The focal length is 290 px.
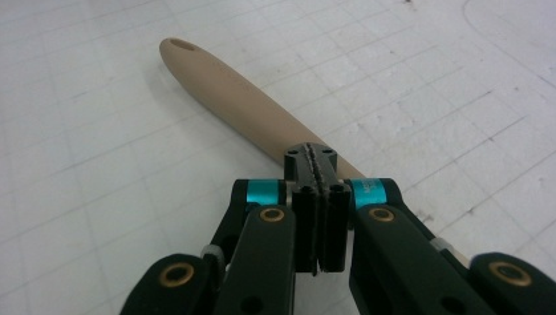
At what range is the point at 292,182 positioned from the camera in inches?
3.14

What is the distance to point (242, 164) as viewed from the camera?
123 mm

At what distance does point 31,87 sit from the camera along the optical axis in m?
0.14

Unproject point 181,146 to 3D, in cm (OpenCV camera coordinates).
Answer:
(-4.3, -0.5, 12.7)

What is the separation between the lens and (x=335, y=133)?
5.18 inches

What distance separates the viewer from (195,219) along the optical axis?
0.11 meters

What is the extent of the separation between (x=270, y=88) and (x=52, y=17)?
144 millimetres

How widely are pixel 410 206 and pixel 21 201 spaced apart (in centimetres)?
15.4

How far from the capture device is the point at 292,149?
3.50 inches

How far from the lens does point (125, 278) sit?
10.0cm

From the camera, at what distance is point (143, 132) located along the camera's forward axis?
0.13m

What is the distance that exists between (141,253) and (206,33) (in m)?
0.12

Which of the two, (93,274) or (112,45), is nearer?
(93,274)

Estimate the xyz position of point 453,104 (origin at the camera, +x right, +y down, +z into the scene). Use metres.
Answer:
(0.086, -0.026, 0.141)

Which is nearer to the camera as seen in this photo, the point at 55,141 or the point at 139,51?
the point at 55,141

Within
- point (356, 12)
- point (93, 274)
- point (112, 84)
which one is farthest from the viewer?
point (356, 12)

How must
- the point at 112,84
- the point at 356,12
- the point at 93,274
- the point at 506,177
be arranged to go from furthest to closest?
the point at 356,12 → the point at 112,84 → the point at 506,177 → the point at 93,274

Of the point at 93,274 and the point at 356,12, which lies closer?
the point at 93,274

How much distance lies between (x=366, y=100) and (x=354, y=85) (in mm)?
11

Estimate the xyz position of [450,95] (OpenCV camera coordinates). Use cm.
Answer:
(8.7, -3.2, 14.5)

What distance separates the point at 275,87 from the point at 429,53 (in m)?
0.09

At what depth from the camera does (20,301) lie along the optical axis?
96 mm
